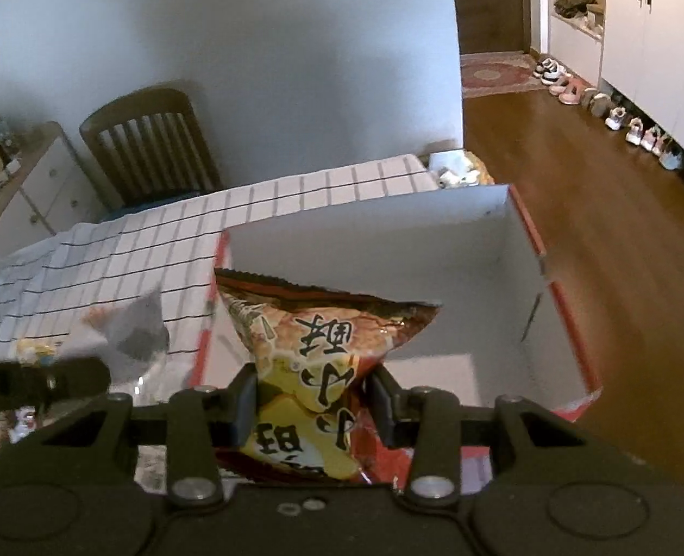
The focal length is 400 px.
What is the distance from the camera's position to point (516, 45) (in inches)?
93.09

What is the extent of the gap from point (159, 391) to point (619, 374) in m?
1.215

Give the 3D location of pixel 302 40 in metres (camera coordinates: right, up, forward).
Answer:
(-0.099, 0.647, 0.963)

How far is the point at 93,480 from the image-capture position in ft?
0.165

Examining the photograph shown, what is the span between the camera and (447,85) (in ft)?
3.627

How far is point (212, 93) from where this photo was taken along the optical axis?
1052mm

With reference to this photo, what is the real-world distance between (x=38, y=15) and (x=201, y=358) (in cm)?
120.1

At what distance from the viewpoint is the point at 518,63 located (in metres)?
2.302

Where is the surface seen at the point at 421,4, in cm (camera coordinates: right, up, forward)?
(22.8, 74.2, 90.3)

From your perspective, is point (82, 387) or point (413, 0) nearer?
point (82, 387)

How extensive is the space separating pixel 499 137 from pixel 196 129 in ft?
4.800

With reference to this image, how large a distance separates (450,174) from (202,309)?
3.102 ft

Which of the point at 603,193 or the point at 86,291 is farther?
the point at 603,193

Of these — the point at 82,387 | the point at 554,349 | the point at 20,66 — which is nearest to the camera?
the point at 82,387

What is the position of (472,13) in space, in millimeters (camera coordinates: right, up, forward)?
(901, 1747, 2174)

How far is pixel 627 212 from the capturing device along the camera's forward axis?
4.506 ft

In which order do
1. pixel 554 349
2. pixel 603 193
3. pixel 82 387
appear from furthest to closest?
pixel 603 193 → pixel 554 349 → pixel 82 387

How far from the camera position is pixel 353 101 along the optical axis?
1.125 meters

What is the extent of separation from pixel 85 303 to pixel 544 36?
9.685 feet

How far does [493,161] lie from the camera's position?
1.707 meters

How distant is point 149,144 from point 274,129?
39.8cm

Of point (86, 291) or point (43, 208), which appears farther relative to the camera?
point (43, 208)

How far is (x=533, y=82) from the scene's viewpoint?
2128 mm
